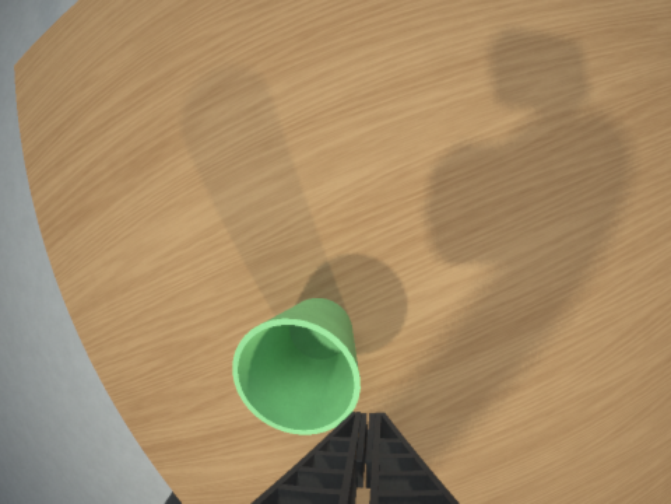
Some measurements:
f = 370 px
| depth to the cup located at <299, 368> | 0.233 m |
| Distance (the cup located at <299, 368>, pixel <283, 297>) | 0.050 m |
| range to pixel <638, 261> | 0.212 m |
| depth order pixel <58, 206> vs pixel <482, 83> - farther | pixel <58, 206> |
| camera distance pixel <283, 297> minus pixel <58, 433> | -0.923 m |
